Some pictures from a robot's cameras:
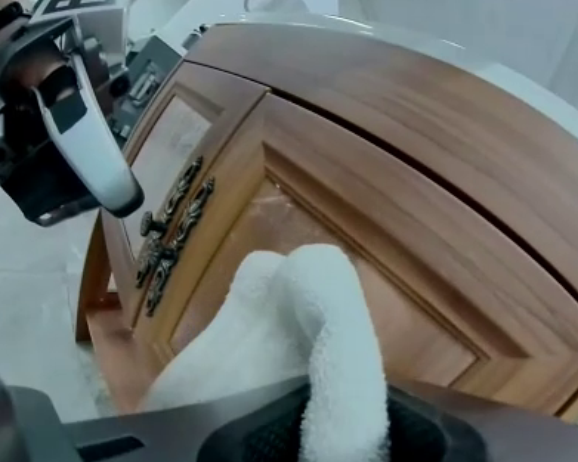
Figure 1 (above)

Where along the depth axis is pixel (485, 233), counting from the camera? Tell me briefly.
Somewhere near 0.076 m.

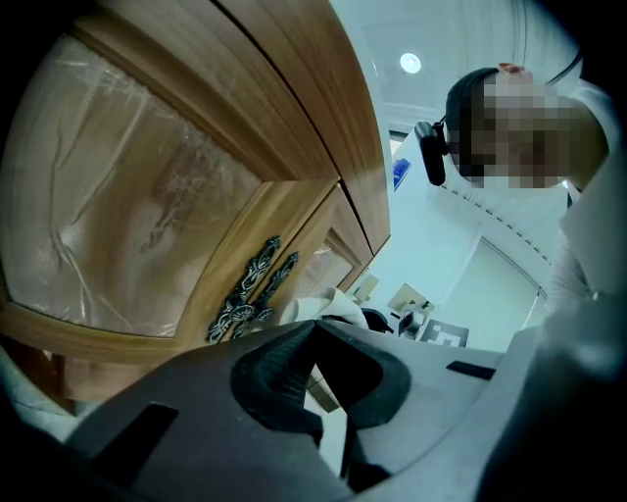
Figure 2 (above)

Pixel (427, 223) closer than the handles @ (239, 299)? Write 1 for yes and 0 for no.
0

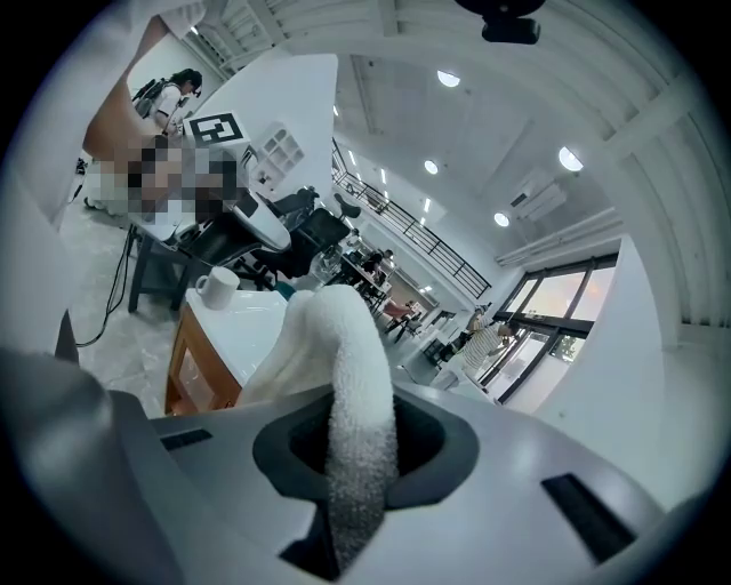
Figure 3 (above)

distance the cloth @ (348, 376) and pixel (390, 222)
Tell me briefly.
Straight line: 6.732 m.

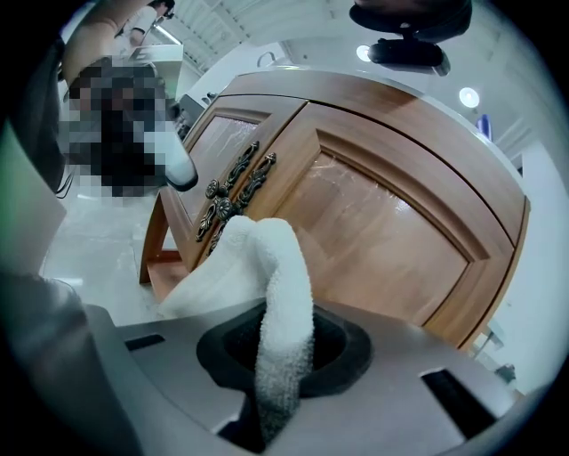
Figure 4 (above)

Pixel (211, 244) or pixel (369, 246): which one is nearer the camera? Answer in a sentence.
Pixel (369, 246) sits closer.

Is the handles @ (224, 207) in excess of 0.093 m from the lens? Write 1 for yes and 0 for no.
1

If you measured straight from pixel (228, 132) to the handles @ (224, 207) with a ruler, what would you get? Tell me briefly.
Close to 0.152 m.

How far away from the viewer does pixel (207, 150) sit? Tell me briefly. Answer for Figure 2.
Somewhere near 0.066 m.

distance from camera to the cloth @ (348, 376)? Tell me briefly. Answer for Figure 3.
Approximately 0.069 m.

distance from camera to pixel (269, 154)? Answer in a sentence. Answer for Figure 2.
Its depth is about 0.090 m.

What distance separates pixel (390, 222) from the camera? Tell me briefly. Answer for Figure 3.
About 6.203 m.

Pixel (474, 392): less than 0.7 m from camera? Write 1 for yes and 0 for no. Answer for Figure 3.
0

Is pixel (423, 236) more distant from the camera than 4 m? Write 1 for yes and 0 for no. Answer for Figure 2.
0

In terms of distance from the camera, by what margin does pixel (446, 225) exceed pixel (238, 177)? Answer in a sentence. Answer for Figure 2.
The gap is 2.212 m.

